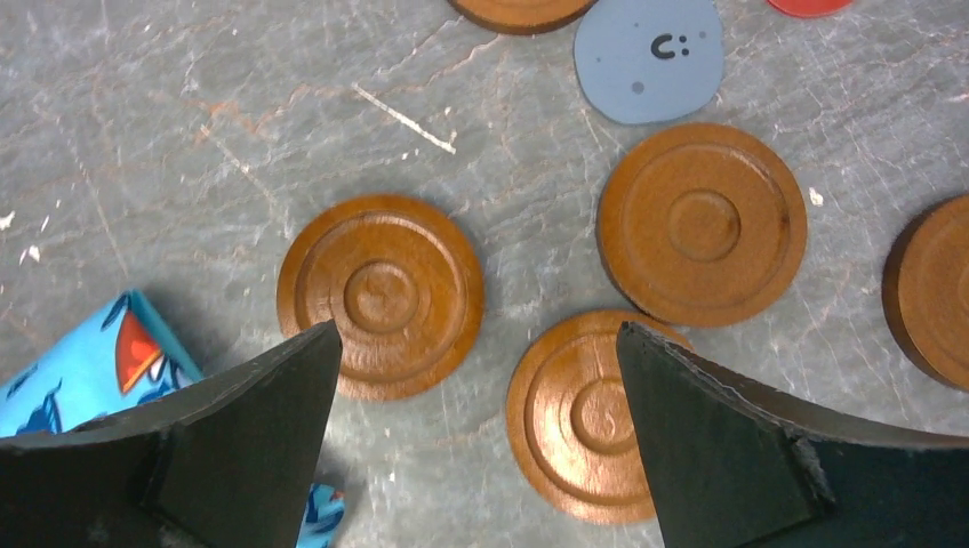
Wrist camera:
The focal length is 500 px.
compared to the brown coaster at 382,268, the blue-grey coaster at 647,40 is more to the right in this shot.
compared to the brown coaster at 382,268, the orange-brown ringed coaster at 570,421 is more to the right in this shot.
Along the image's vertical axis, the brown coaster at 382,268 is displaced from the orange-brown ringed coaster at 570,421 in this direction: up.
